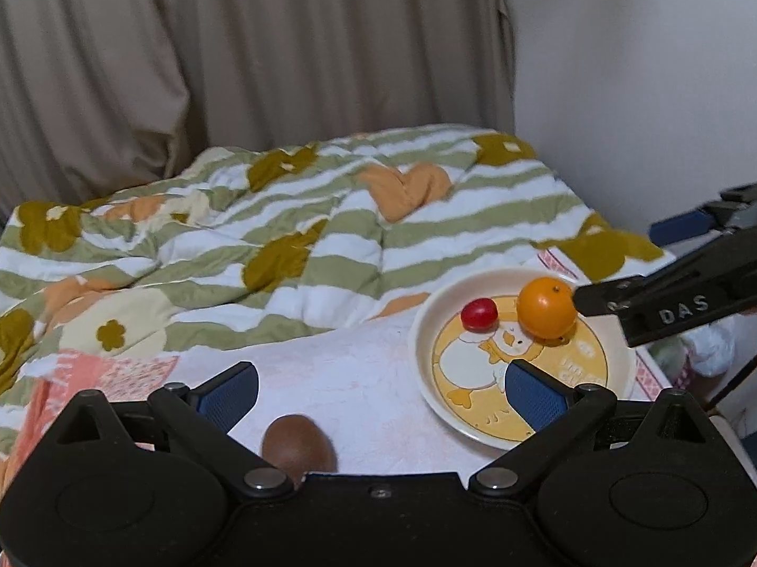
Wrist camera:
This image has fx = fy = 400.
- the small red tomato @ <479, 316> physical width (meters): 0.035
- lens-to-small red tomato @ <479, 316> distance (meters): 0.354
